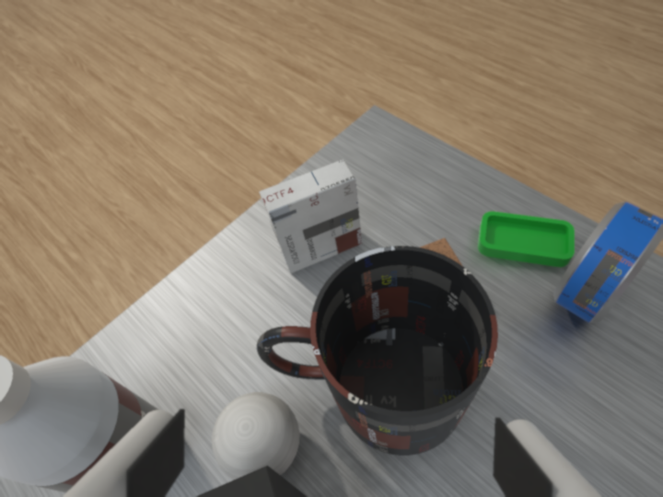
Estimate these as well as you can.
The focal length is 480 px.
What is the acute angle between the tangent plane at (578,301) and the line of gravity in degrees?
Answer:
4
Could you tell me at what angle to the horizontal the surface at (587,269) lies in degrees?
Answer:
51
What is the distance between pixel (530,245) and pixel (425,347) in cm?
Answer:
12.9
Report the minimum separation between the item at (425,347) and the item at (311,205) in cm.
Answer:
7.8
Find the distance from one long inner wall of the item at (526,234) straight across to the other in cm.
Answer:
3.0
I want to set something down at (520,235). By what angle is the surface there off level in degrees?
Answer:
0
